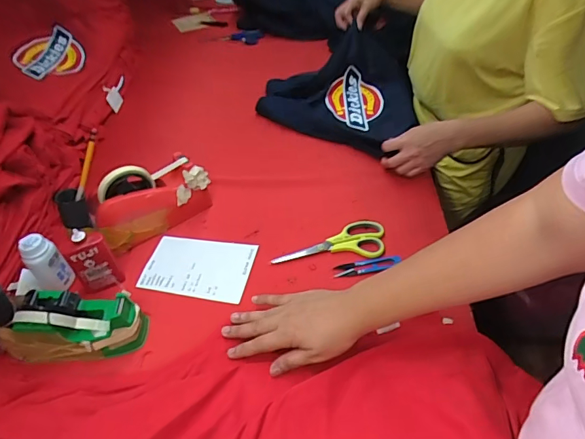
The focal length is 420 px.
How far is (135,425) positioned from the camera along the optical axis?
0.482 m

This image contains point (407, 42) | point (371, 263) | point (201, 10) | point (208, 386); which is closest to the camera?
point (208, 386)

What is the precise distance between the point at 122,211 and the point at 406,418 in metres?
0.497

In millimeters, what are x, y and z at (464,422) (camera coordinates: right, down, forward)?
(193, 228, 476)

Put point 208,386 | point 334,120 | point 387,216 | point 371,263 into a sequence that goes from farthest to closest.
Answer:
point 334,120 → point 387,216 → point 371,263 → point 208,386

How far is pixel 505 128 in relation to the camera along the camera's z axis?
2.431 feet

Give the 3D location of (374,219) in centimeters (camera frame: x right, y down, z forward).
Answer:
(14.4, 0.1, 74.4)

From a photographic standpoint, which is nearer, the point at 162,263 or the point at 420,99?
the point at 162,263

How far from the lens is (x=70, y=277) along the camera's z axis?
64.0 centimetres

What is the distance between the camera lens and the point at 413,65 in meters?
0.948

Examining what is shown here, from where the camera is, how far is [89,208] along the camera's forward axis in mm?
659

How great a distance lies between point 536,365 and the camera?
135.5 centimetres

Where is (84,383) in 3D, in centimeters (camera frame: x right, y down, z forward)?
(-26.4, 20.8, 53.7)

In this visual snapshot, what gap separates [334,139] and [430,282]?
493 mm

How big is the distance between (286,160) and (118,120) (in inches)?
18.69

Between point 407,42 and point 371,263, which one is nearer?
point 371,263

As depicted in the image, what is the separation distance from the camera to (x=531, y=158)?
3.116ft

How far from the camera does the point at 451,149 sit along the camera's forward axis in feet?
2.472

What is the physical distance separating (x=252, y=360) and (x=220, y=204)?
30.9 cm

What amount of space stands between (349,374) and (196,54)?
0.989m

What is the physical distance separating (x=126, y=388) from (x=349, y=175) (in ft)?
1.652

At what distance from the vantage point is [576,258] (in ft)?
1.309

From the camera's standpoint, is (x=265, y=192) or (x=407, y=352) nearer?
(x=407, y=352)
